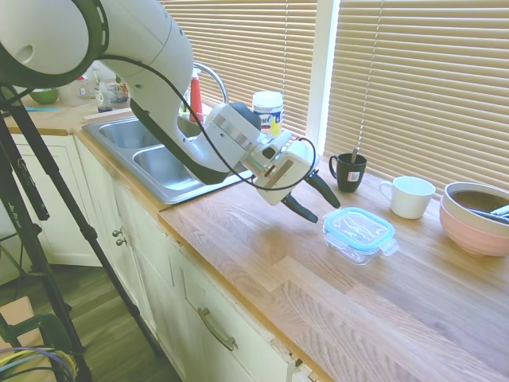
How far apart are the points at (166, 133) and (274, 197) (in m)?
0.343
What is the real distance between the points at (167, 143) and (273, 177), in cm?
28.4
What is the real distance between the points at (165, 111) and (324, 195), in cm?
37.9
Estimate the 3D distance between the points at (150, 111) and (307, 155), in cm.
32.2
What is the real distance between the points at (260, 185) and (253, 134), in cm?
18.8
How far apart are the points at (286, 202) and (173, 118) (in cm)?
37.0
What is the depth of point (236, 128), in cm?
59.7
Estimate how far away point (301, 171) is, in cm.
66.8
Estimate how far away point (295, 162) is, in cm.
66.1
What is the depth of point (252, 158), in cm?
69.3
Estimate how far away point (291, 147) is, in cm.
64.9
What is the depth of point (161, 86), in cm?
44.1
